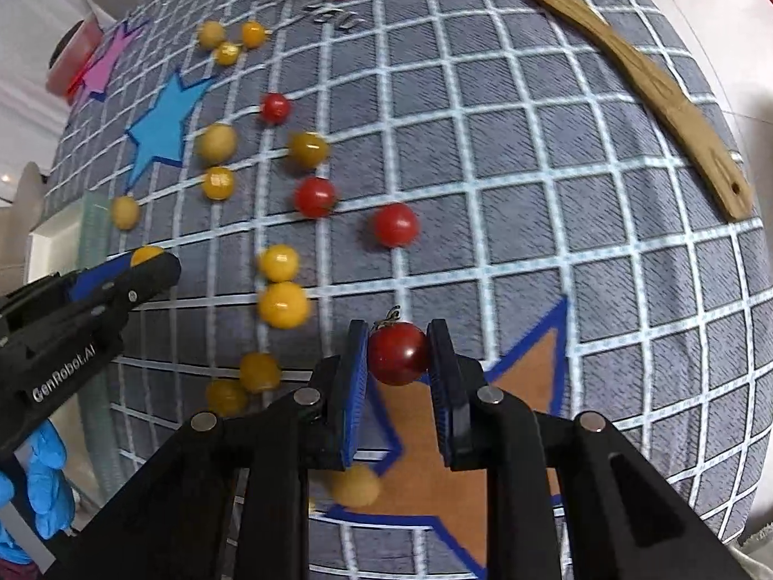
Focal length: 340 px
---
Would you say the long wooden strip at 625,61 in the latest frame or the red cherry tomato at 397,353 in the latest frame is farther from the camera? That would be the long wooden strip.
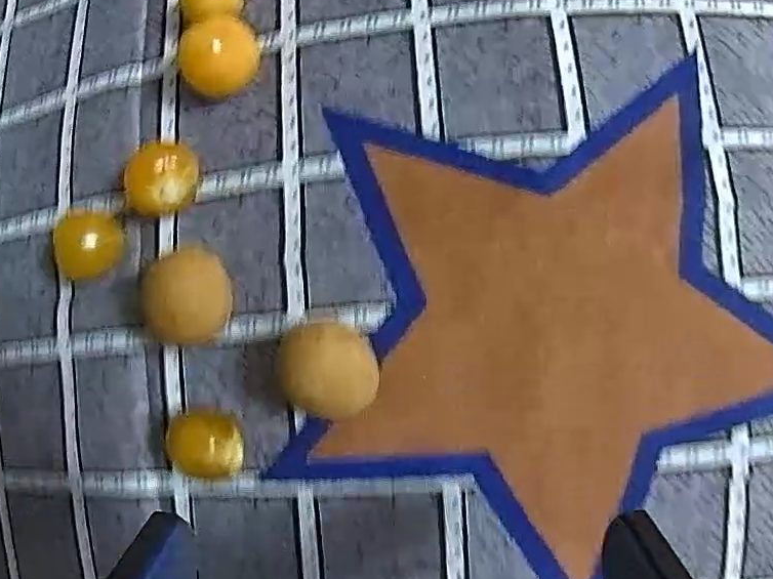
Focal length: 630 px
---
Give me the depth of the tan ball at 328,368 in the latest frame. It's 14.9 cm away.
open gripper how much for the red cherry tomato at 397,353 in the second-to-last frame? 2.2 cm or so.
